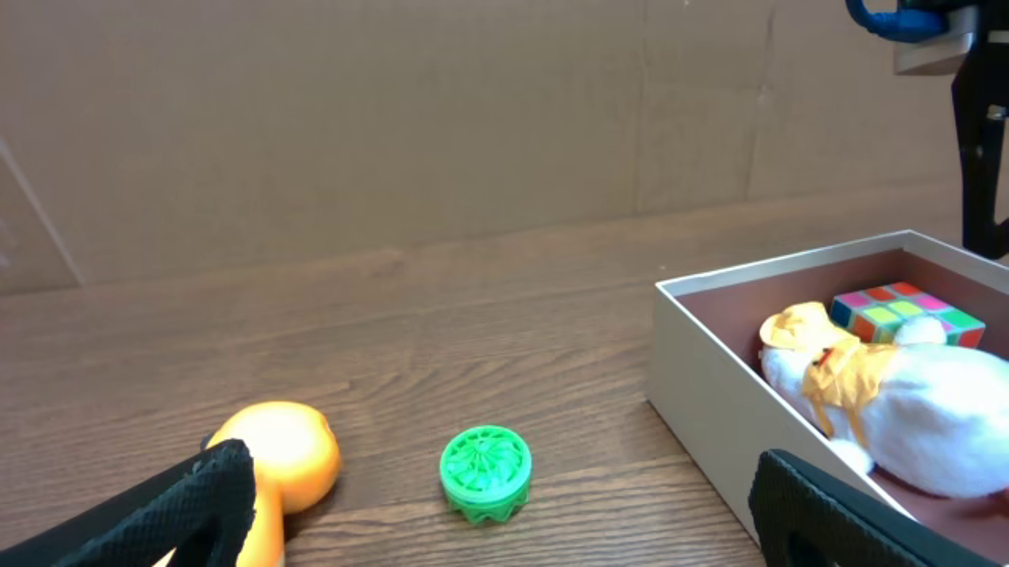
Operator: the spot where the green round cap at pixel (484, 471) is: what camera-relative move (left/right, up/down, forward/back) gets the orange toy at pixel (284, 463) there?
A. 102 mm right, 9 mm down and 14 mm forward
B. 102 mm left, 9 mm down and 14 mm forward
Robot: A
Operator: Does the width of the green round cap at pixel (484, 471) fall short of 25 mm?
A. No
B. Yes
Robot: A
